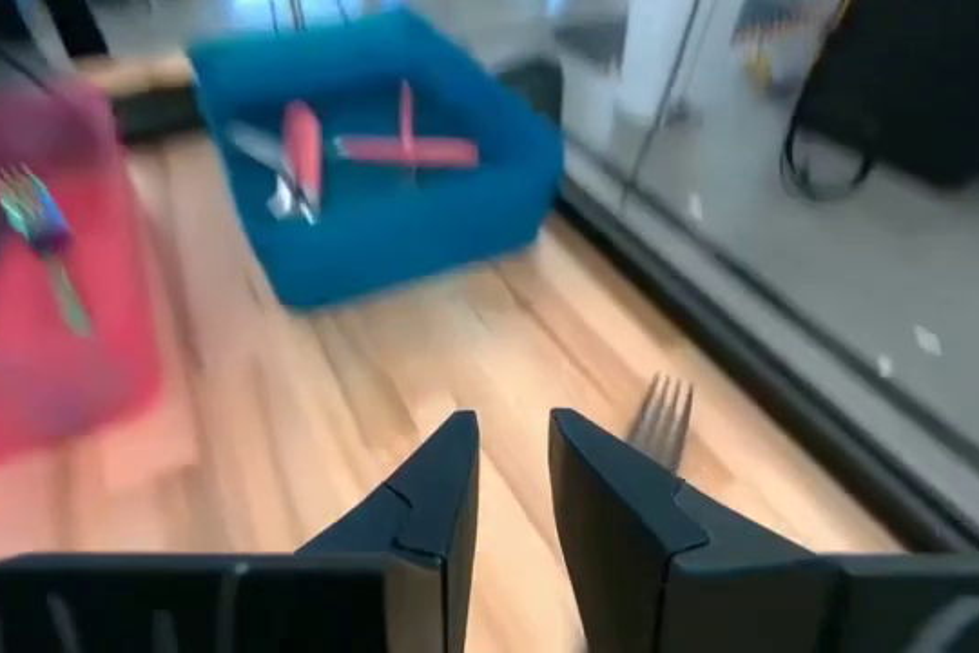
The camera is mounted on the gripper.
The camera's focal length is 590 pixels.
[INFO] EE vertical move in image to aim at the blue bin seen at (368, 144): Up.
